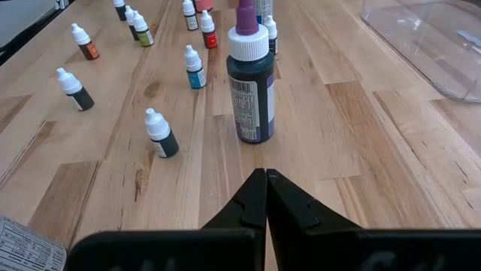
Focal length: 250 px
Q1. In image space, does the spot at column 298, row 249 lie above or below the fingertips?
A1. Below.

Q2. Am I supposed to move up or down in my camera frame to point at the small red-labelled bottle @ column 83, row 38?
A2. Up.

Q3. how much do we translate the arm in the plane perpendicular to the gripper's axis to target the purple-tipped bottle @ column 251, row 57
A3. 0.7 cm left / 4.8 cm up.

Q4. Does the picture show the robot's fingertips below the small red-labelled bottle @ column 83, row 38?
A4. Yes.

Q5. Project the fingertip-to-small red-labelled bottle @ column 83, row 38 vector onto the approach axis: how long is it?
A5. 26.4 cm.

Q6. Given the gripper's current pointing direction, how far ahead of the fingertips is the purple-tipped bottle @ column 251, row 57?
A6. 7.2 cm.

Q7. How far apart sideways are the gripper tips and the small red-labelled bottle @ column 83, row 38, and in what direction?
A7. 23.5 cm left.

